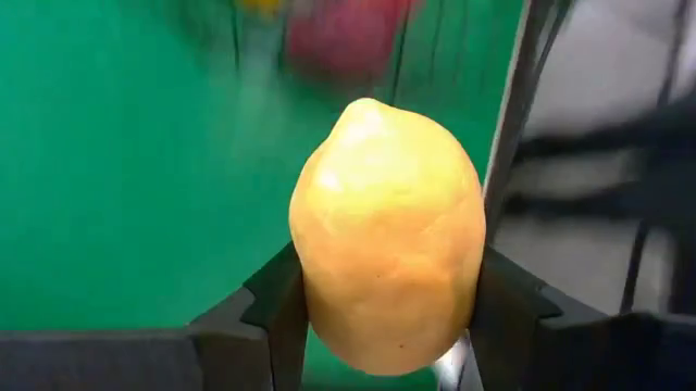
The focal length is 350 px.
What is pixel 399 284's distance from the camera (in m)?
0.078

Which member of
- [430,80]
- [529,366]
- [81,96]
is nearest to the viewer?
[529,366]

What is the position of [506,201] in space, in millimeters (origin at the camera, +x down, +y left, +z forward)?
(3, -151, 340)

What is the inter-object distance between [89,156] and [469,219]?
25.1 cm

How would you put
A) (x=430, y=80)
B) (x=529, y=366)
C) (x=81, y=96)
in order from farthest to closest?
(x=430, y=80) → (x=81, y=96) → (x=529, y=366)

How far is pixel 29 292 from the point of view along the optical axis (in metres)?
0.227

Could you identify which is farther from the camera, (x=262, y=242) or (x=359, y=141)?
(x=262, y=242)

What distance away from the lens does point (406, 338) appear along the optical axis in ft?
0.279

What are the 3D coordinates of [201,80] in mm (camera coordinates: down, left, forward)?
(-83, 104, 246)

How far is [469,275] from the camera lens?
0.274 feet

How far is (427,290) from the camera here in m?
0.079

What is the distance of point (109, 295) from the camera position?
0.791 feet

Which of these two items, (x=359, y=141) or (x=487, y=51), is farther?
(x=487, y=51)

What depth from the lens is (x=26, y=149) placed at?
0.722ft

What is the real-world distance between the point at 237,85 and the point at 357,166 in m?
0.206

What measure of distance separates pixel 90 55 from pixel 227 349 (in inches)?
10.12

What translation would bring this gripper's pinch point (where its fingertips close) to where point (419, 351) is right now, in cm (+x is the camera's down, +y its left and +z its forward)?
(1.9, -0.7, -2.2)

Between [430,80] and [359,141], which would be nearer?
[359,141]

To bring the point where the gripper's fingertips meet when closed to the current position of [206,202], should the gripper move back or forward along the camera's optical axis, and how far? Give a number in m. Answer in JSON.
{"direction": "forward", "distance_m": 0.145}

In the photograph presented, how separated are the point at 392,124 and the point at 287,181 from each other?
0.195 metres

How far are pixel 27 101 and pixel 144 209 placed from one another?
3.67 inches

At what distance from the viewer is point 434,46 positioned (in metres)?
0.296

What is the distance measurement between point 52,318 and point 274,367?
24.7 centimetres

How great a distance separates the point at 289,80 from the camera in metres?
0.264

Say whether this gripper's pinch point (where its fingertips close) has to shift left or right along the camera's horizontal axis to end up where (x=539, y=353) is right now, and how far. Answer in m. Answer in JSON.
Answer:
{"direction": "right", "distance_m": 0.025}

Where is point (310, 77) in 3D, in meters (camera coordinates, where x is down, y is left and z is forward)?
(-0.092, 0.030, 0.268)

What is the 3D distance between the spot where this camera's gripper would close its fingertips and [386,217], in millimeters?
37
